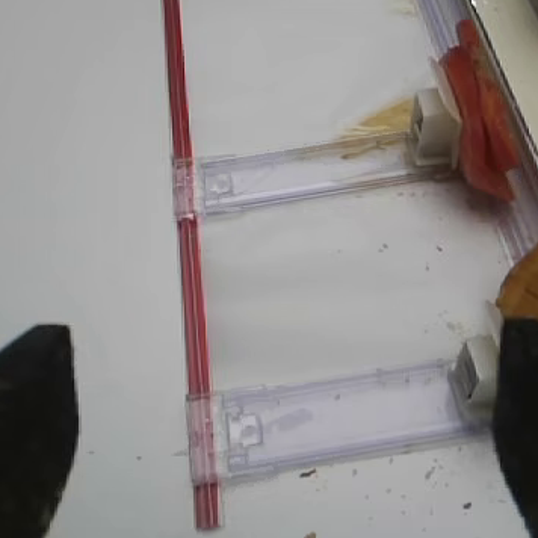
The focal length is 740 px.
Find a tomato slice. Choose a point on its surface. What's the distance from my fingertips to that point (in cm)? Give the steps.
Where the fingertips would meet: at (287, 372), depth ~ 12.1 cm
Tomato slice: at (482, 176), depth ~ 36.4 cm
Forward = object depth - fingertip depth = 36.4 - 12.1 = 24.3 cm
Right of the fingertips ~ 9.8 cm
Down from the fingertips ~ -4.1 cm
Total distance = sqrt(forward**2 + right**2 + down**2) = sqrt(24.3**2 + 9.8**2 + (-4.1)**2) = 26.5 cm
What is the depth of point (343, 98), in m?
0.440
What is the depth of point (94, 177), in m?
0.420
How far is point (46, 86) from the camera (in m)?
0.462
